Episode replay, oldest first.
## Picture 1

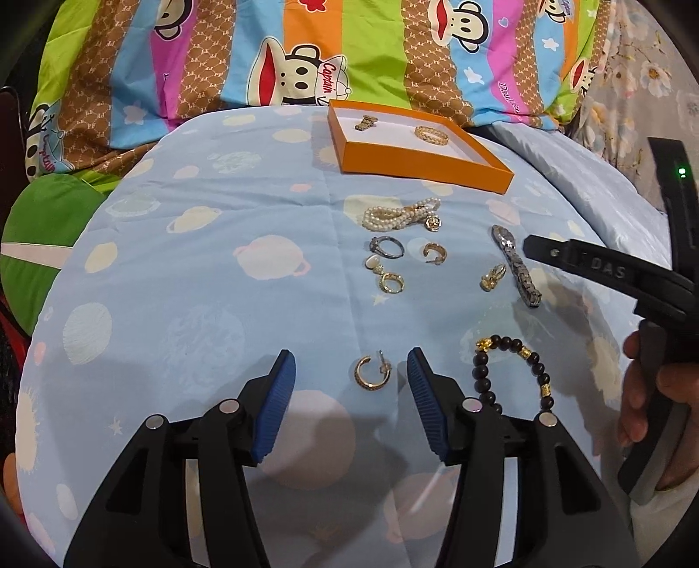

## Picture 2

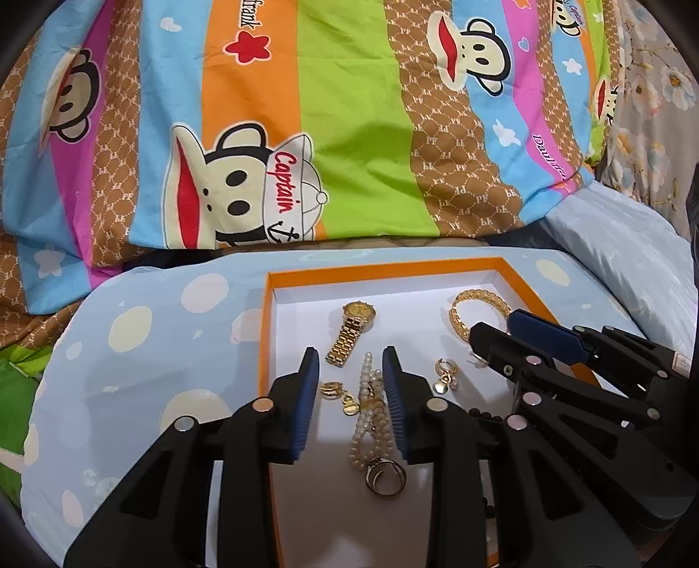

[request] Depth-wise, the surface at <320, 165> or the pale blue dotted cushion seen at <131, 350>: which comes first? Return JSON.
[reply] {"estimate": "pale blue dotted cushion seen at <131, 350>"}
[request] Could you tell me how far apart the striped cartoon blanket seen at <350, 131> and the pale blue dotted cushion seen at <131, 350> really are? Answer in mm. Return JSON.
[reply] {"estimate_mm": 335}
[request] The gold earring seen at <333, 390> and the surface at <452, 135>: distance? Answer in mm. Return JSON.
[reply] {"estimate_mm": 366}
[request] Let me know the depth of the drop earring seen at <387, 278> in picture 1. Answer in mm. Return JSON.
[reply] {"estimate_mm": 168}
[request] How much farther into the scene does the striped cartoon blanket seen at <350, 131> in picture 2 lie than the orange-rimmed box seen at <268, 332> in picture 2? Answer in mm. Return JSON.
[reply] {"estimate_mm": 143}
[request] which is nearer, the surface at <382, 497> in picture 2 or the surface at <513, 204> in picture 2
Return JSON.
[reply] {"estimate": "surface at <382, 497> in picture 2"}
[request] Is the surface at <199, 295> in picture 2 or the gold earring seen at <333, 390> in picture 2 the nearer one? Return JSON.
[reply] {"estimate": "gold earring seen at <333, 390> in picture 2"}
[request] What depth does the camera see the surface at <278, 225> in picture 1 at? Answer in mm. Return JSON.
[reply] {"estimate_mm": 187}
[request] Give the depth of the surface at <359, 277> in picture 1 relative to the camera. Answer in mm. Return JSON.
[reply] {"estimate_mm": 166}
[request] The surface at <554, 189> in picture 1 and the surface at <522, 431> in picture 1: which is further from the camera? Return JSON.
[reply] {"estimate": "surface at <554, 189> in picture 1"}
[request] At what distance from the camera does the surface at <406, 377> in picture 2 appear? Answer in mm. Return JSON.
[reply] {"estimate_mm": 95}
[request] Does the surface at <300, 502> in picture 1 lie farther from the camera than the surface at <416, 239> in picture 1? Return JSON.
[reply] {"estimate": false}
